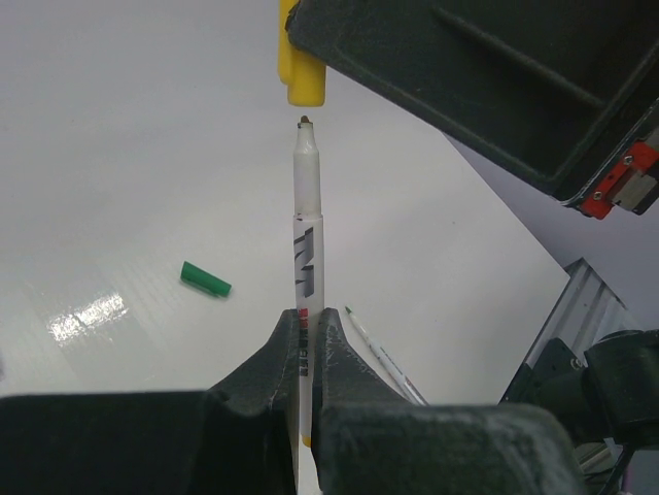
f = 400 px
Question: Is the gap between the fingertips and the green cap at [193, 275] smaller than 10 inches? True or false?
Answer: true

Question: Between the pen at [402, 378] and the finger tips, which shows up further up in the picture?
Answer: the finger tips

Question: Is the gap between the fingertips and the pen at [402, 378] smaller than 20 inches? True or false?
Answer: true

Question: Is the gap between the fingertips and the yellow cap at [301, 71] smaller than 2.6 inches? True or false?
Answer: false

